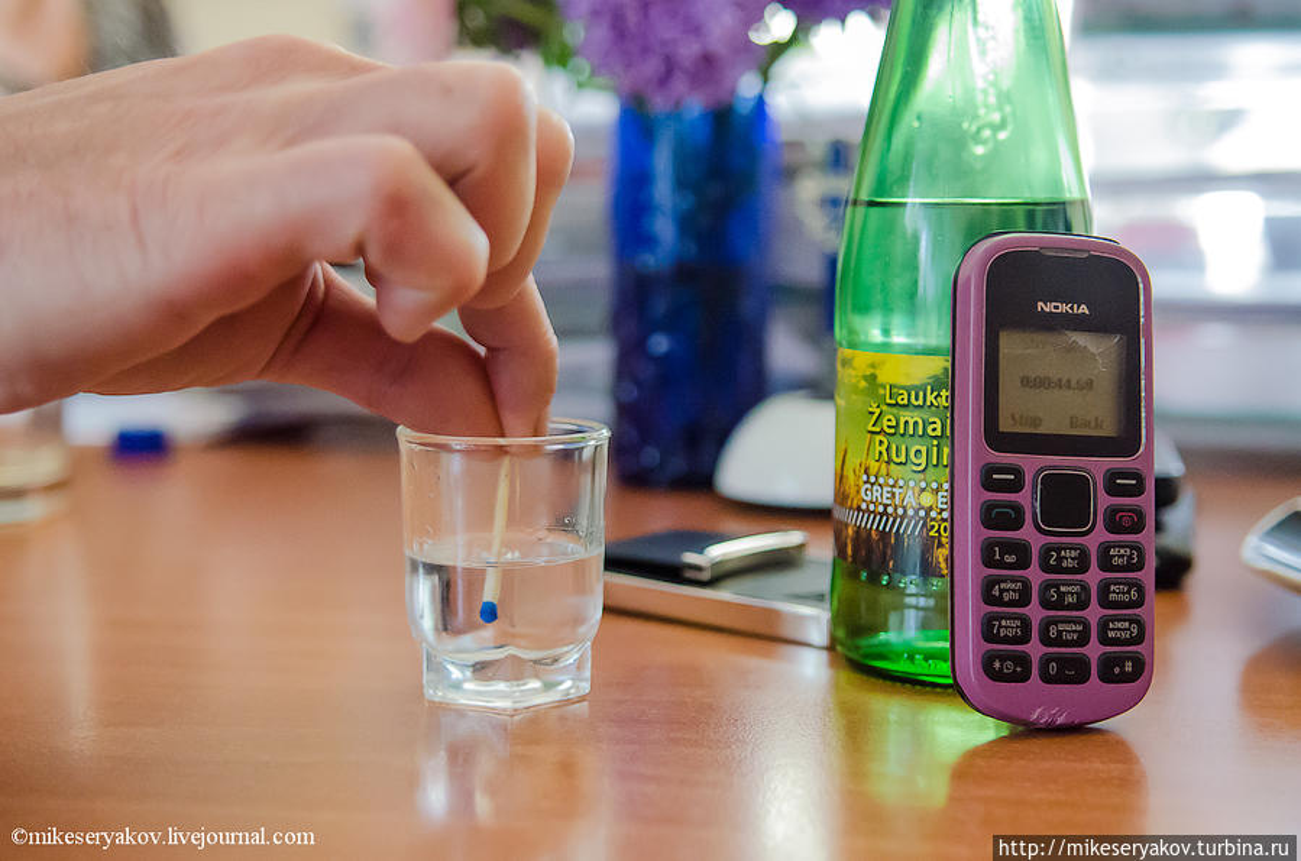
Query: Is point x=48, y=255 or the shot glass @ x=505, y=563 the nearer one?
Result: Point x=48, y=255.
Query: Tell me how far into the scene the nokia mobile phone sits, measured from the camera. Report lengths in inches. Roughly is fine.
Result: Around 18 inches.
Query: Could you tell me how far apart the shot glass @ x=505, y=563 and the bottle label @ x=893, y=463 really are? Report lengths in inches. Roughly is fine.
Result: Around 4 inches.
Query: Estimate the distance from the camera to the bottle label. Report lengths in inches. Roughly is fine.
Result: Around 19 inches.
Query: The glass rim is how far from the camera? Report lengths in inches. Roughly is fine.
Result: Around 18 inches.
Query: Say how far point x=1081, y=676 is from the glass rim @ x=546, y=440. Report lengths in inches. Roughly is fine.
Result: Around 5 inches.
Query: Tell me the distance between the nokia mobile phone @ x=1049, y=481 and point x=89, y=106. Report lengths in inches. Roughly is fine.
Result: Around 9 inches.
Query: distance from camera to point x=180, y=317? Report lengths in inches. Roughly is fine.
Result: Around 16 inches.
